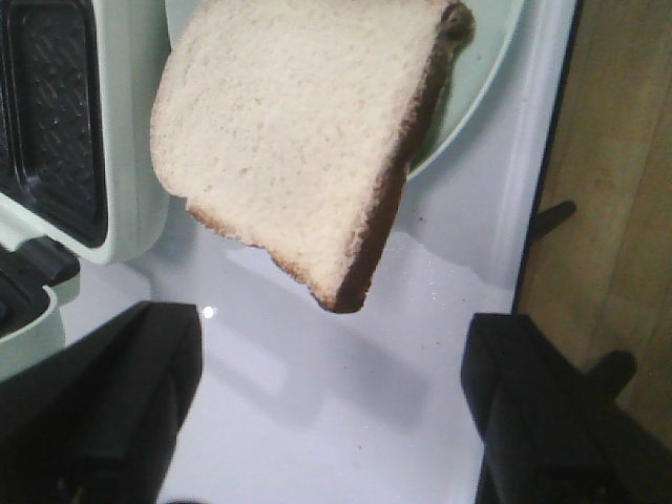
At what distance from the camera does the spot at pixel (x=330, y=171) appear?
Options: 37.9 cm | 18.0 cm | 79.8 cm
18.0 cm
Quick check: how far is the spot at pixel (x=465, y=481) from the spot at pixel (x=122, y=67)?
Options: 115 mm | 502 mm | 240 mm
240 mm
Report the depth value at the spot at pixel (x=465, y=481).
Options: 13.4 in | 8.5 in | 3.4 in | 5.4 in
8.5 in
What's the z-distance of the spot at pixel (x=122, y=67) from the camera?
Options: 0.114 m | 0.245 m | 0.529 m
0.245 m
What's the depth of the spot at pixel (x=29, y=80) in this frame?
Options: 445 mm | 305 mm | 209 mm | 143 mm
305 mm
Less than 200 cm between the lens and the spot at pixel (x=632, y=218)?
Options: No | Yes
Yes
